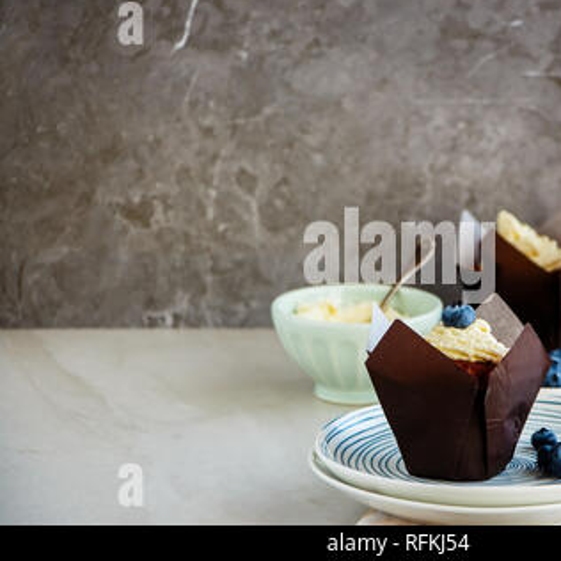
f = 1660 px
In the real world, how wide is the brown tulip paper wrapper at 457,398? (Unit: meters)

0.086

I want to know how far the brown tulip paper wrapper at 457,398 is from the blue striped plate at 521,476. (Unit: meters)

0.054

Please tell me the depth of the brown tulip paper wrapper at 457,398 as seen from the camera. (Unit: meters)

0.786

